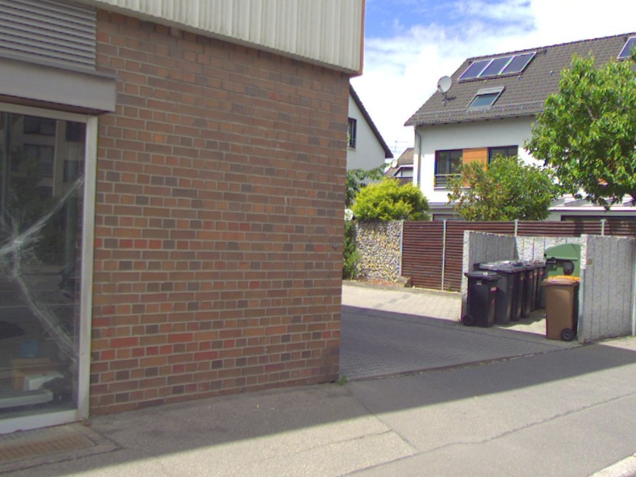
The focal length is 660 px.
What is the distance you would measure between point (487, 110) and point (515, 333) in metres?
20.0

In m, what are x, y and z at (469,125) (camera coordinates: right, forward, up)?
(7.12, 29.39, 4.80)

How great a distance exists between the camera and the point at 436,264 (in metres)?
17.8

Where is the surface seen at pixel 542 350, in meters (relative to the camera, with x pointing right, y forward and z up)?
(3.16, 8.98, -1.47)

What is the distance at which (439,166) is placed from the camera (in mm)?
30473

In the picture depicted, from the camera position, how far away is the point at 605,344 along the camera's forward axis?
9587 millimetres

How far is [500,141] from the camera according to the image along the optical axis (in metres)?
28.5

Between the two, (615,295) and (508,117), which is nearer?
(615,295)

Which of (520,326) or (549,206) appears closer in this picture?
(520,326)

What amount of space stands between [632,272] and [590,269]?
142cm

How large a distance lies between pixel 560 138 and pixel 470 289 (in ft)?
18.3

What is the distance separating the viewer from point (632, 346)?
9.54m

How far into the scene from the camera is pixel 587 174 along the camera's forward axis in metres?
14.9

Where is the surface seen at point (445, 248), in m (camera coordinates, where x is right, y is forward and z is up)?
(3.63, 17.69, -0.25)

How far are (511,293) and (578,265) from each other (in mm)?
1219

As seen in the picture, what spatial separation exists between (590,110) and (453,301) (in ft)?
17.4

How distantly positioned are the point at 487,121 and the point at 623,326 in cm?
1922

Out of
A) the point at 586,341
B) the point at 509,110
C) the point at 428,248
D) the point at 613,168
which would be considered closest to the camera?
the point at 586,341

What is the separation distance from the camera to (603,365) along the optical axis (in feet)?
26.9

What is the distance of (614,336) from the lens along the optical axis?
1031 centimetres

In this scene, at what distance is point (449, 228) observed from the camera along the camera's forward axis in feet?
57.5

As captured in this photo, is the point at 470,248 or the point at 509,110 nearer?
the point at 470,248

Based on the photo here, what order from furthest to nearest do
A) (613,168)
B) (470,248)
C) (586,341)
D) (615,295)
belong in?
(613,168) > (470,248) > (615,295) > (586,341)
